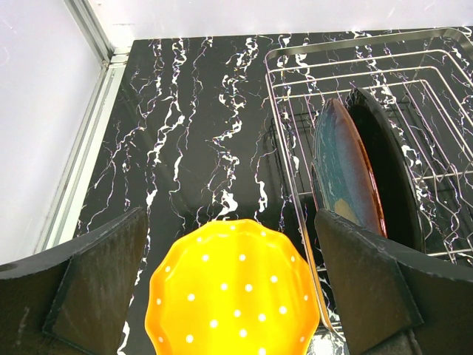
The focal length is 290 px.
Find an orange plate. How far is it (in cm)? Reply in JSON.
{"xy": [232, 286], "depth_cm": 34.6}
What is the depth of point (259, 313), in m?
0.33
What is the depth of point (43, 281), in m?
0.07
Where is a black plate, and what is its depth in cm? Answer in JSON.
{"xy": [366, 112], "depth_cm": 23.0}
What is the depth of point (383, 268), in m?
0.08
